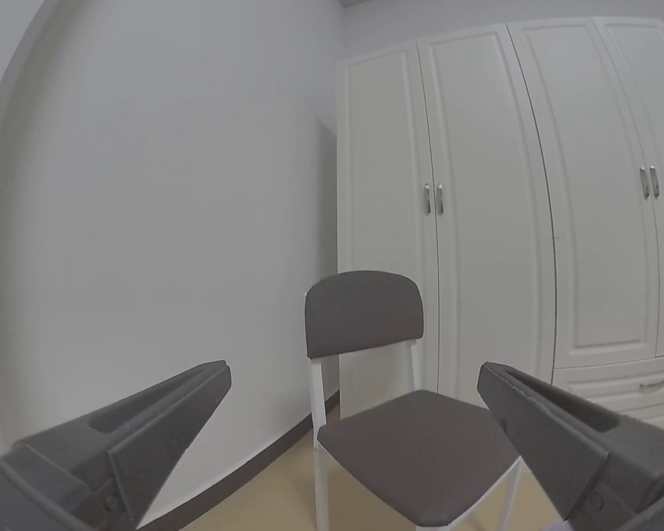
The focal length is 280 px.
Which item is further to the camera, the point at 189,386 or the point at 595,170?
the point at 595,170

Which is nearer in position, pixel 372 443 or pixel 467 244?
pixel 372 443

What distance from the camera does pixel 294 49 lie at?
46.55 inches

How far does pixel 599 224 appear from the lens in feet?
2.139

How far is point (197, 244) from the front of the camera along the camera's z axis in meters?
0.792

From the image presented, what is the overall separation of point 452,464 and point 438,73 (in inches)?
49.29

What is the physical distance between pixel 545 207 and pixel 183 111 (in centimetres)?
120.8

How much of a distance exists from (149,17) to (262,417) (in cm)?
142.9

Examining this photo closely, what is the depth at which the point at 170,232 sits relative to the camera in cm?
71.3

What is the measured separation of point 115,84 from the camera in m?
0.518

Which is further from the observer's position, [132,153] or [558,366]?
[558,366]

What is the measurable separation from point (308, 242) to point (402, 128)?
66.9 centimetres

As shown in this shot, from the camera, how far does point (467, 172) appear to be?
2.832 ft

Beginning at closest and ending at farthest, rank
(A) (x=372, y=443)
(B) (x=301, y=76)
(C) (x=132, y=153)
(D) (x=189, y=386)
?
(D) (x=189, y=386) < (A) (x=372, y=443) < (C) (x=132, y=153) < (B) (x=301, y=76)

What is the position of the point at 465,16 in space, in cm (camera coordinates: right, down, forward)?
(89.1, -166.6, 126.6)

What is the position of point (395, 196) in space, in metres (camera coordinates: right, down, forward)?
(0.237, -0.258, 0.995)

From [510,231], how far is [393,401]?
0.654 metres

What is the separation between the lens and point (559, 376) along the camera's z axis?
2.362 ft

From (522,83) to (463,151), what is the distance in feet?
1.211

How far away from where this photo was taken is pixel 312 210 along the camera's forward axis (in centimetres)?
135.9

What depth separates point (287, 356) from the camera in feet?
3.808

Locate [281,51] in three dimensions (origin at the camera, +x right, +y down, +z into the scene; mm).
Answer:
(-267, -1031, 1094)

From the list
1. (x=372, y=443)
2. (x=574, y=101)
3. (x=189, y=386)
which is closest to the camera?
(x=189, y=386)
